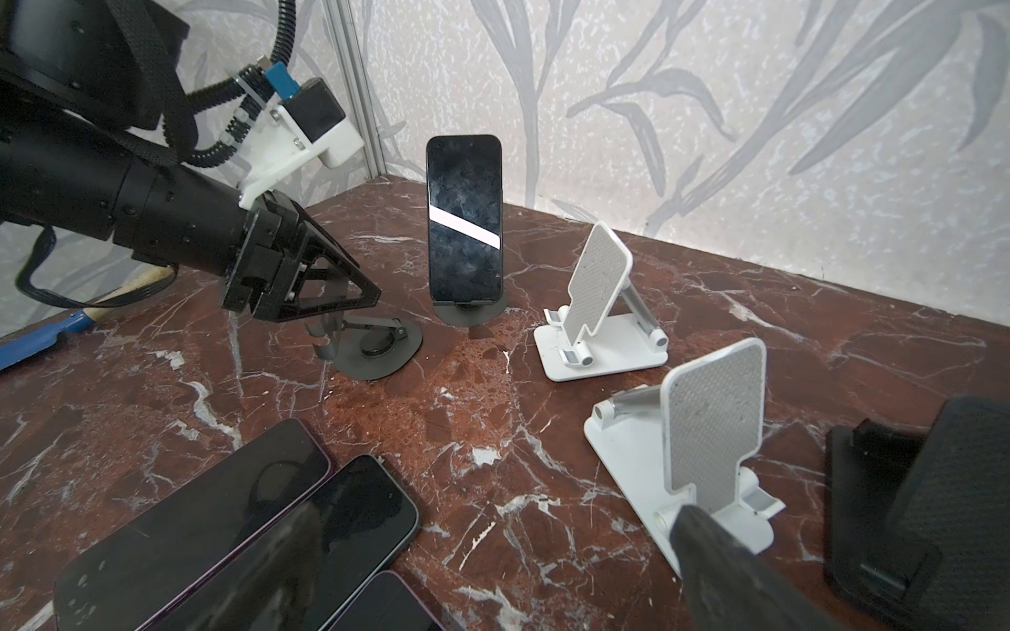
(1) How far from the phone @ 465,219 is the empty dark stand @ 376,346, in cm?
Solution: 14.4
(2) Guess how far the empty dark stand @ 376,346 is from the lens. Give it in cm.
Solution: 35.0
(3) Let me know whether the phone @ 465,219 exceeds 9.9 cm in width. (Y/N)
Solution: N
